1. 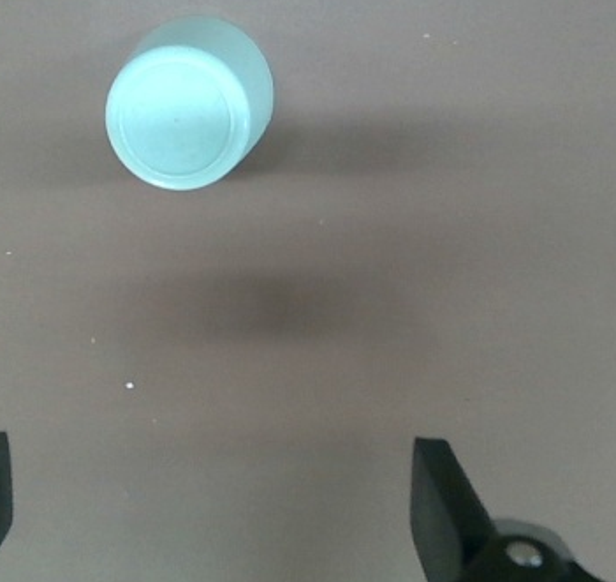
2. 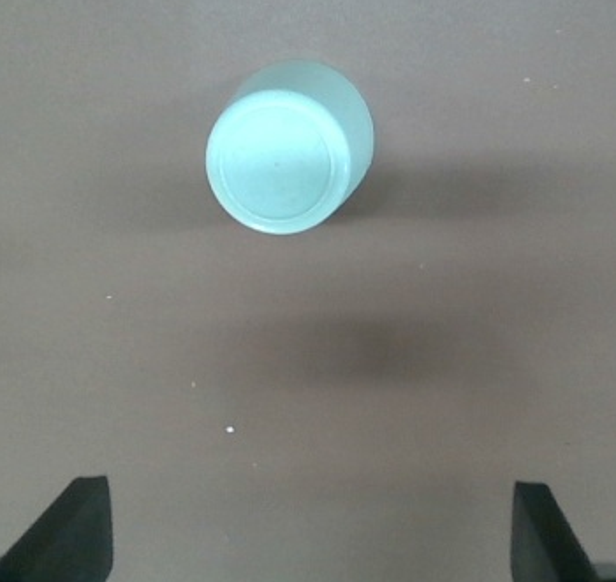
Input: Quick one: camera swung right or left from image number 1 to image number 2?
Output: Left
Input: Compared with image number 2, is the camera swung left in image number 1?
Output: No
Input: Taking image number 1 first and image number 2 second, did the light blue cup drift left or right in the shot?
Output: Right
